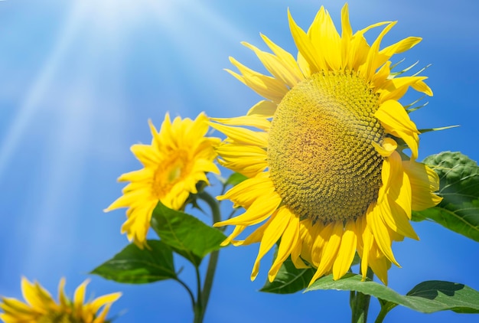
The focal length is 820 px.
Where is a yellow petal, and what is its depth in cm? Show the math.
Position in the image: (285, 241)
Edges: (272, 281), (293, 214)
Apparent span = √((293 − 272)² + (281 − 214)²) = 70 px
Actual span ≈ 7.1 cm
Distance from the camera = focal length × actual span / apparent span = 820 × 7.1 / 70 = 83.2 cm
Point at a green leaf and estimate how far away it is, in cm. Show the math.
Position in the image: (139, 264)
Edges: (90, 272), (172, 259)
Apparent span = √((172 − 90)² + (272 − 259)²) = 83 px
Actual span ≈ 11.9 cm
Distance from the camera = focal length × actual span / apparent span = 820 × 11.9 / 83 = 117.6 cm
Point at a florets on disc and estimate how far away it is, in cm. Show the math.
Position in the image: (326, 147)
Edges: (323, 220), (330, 73)
Apparent span = √((330 − 323)² + (220 − 73)²) = 147 px
Actual span ≈ 14.2 cm
Distance from the camera = focal length × actual span / apparent span = 820 × 14.2 / 147 = 79.2 cm
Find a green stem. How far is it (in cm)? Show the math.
Position in the image: (188, 291)
Edges: (177, 278), (195, 305)
Apparent span = √((195 − 177)² + (305 − 278)²) = 32 px
Actual span ≈ 4.6 cm
Distance from the camera = focal length × actual span / apparent span = 820 × 4.6 / 32 = 117.9 cm
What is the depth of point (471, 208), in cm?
80.2
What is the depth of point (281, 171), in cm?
83.2
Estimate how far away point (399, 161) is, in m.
0.75
